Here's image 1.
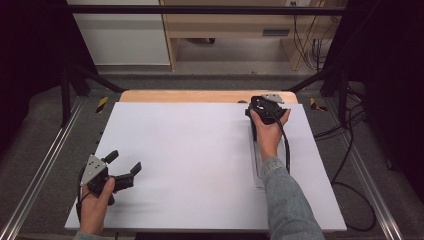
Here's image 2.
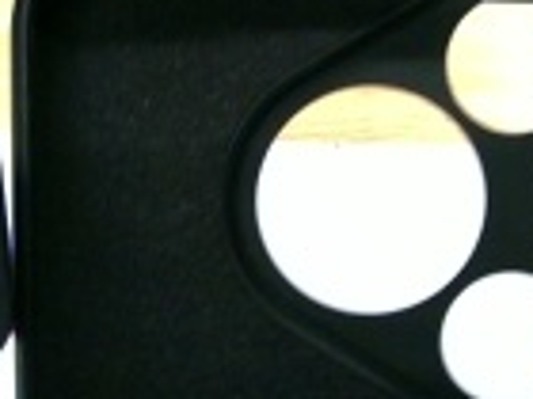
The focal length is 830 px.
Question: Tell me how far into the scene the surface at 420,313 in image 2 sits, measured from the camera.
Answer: 10.3 cm

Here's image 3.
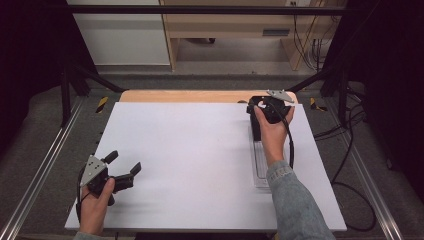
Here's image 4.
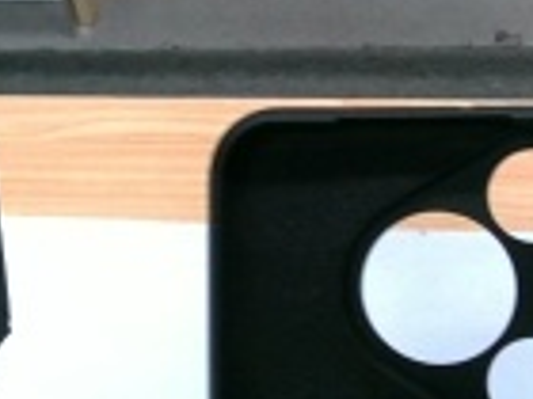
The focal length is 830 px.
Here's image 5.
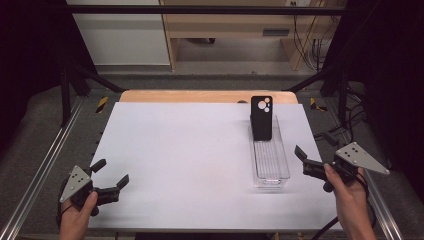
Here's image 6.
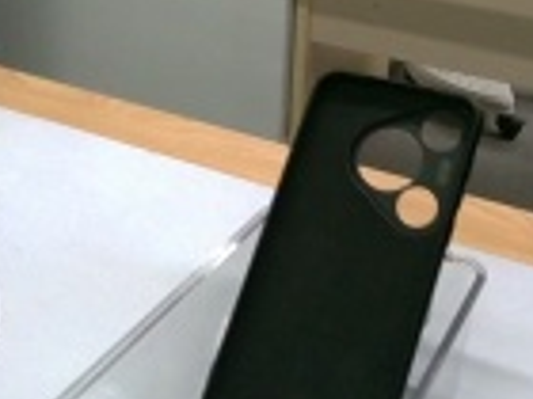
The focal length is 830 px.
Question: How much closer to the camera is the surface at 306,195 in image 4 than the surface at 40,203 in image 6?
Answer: 34.5 cm

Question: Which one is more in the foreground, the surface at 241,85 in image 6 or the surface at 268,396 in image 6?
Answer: the surface at 268,396 in image 6

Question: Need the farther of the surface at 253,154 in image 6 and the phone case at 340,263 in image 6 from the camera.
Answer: the surface at 253,154 in image 6

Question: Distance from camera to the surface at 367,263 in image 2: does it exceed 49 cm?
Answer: no

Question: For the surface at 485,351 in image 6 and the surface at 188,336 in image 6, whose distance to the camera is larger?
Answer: the surface at 485,351 in image 6

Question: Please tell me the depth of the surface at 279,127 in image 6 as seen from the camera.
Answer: 177.7 cm

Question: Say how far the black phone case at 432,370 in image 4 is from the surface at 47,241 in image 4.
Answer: 18.9 cm

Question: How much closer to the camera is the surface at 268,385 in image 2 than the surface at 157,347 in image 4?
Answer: 16.7 cm

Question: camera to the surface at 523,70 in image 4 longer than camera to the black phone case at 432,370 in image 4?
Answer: yes

